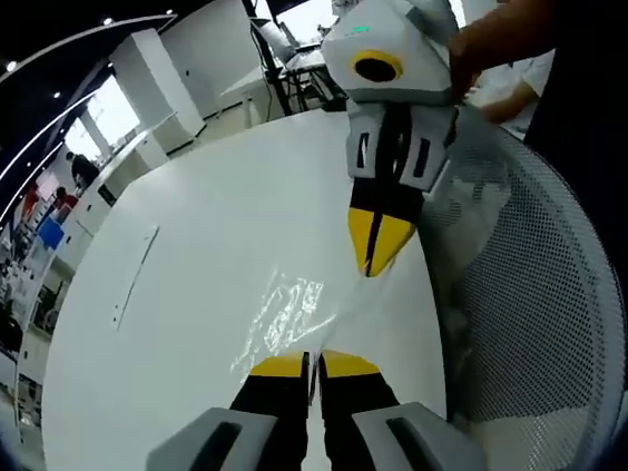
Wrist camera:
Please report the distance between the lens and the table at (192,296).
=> 0.351 meters.
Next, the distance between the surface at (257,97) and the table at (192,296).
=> 2.496 meters.
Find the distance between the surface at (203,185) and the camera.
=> 0.595 meters.
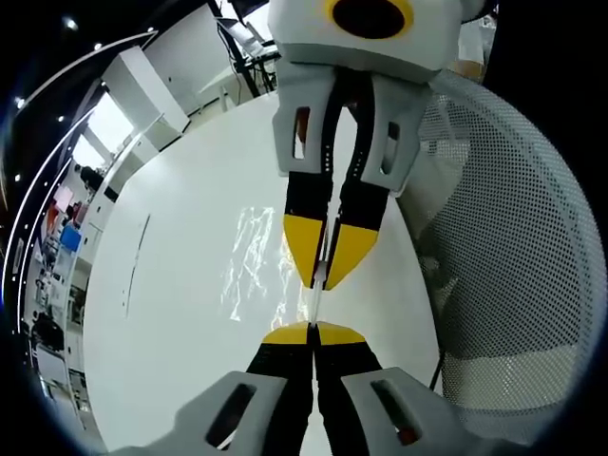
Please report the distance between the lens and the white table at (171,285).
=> 0.294 meters.
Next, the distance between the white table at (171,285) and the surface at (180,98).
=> 4.976 meters.
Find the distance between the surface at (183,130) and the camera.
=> 3.189 meters.
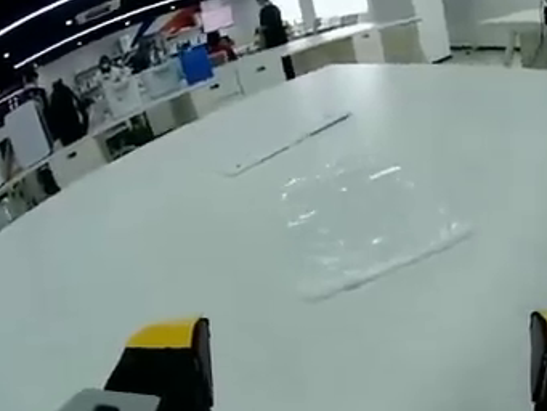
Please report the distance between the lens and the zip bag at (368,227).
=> 0.367 meters.
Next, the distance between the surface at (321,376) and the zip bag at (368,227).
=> 0.184 meters.
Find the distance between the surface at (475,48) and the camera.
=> 3.884 meters.
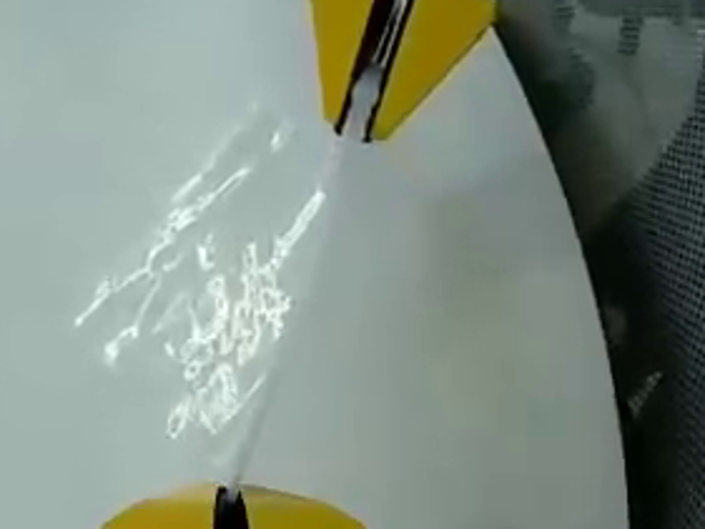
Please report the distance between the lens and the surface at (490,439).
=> 0.212 meters.
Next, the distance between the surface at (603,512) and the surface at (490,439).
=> 0.063 meters.
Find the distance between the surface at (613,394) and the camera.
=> 0.212 meters.
